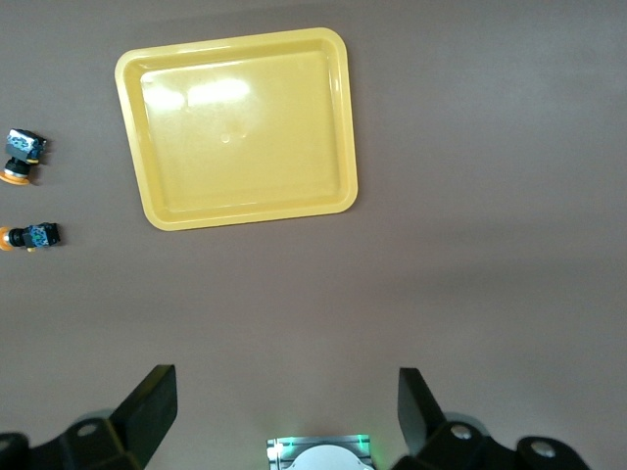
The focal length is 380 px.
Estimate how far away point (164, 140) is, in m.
0.591
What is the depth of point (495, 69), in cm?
56.7
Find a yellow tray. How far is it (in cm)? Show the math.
Position in the image: (240, 126)
Edges: (129, 142), (352, 118)
Size in pixels = √((352 − 129)² + (142 − 118)²) = 224 px
Real size ≈ 33.6 cm
Depth = focal length × real size / size in pixels = 380 × 33.6 / 224 = 57.0 cm
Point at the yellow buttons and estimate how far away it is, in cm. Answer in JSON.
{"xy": [22, 155], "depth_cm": 56.5}
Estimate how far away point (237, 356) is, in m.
0.680
